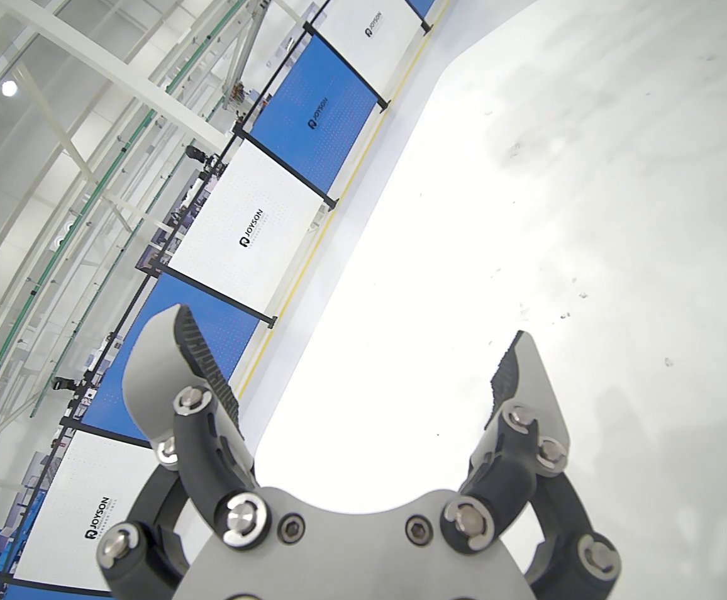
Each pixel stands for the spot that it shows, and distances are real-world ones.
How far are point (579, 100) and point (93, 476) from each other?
3506 millimetres

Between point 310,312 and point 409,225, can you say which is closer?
point 409,225

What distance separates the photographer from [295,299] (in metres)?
2.787

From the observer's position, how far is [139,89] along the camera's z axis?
244.8 cm

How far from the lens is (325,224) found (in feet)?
10.417

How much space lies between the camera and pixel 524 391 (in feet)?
0.313

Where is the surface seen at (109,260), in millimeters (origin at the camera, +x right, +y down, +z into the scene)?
(-4036, -639, 4542)

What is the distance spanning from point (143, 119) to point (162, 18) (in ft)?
5.739

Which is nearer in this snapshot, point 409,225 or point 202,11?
point 409,225

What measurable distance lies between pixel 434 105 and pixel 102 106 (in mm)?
6208

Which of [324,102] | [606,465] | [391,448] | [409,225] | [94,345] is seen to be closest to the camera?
[606,465]

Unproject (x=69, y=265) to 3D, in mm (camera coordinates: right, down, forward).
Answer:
(-4566, -554, 4346)

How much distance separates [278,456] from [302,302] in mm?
2234

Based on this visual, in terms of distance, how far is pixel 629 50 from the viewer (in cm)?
32.7

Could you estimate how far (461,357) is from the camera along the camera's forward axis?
0.302 metres

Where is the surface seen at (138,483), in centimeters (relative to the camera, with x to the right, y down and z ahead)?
(-196.4, 159.1, 236.5)

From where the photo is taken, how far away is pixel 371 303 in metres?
0.478

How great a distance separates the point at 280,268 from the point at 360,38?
2759mm

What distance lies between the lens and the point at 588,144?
31.3 cm

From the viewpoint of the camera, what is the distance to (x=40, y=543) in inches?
75.71

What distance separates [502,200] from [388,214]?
253 millimetres

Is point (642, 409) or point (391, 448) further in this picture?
point (391, 448)

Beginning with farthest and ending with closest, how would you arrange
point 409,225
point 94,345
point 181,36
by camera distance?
point 181,36 → point 94,345 → point 409,225
